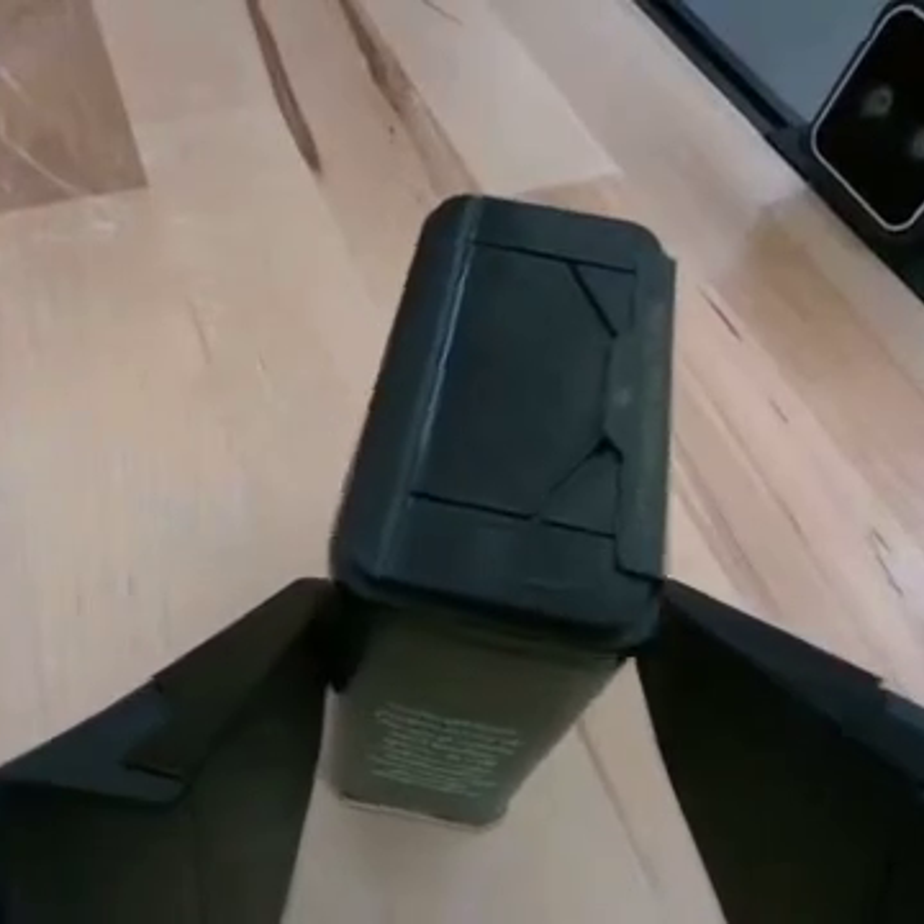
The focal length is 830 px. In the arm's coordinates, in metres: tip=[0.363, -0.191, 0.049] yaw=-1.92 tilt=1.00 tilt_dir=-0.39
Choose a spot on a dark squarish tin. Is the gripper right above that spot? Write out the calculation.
Dark squarish tin: at (514, 422)
Where the gripper would land: (463, 616)
Gap right in the image ≈ 0.001 m
Gap up in the image ≈ 0.003 m
Image right, in the arm's axes = (cos(yaw), sin(yaw)) = (cos(-1.92), sin(-1.92)) = (-0.342, -0.940)
Image up, in the arm's axes = (-sin(yaw), cos(yaw)) = (0.940, -0.342)
Move = gap right × image right + gap up × image up = 0.001 × (-0.342, -0.940) + 0.003 × (0.940, -0.342) = (0.002, -0.002) m
Target = tip + move = (0.363, -0.191) + (0.002, -0.002) = (0.365, -0.193) m
Distance to move = √(0.002² + (-0.002)²) = 0.003 m
Lined up (within 0.02 m)? 0.003 < 0.02, so yes
